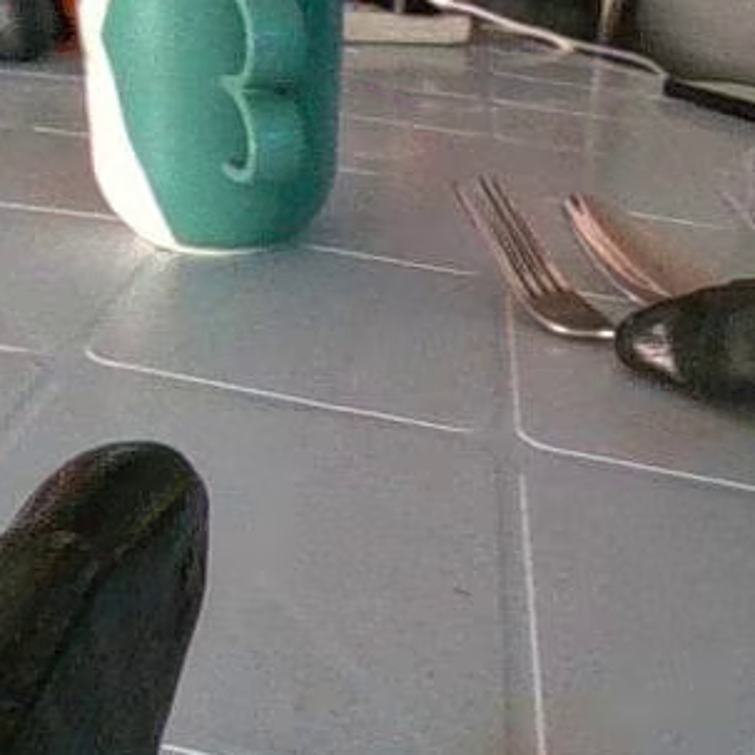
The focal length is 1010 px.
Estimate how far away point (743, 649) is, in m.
0.173
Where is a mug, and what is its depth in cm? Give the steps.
Pixel: (210, 78)
Edges: (83, 71), (340, 71)
Span in pixels = 340 - 83 = 257 px
Actual span ~ 7.2 cm
Depth = focal length * actual span / span in pixels = 1010 * 7.2 / 257 = 28.3 cm
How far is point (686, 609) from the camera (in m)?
0.181
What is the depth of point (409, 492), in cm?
20.7
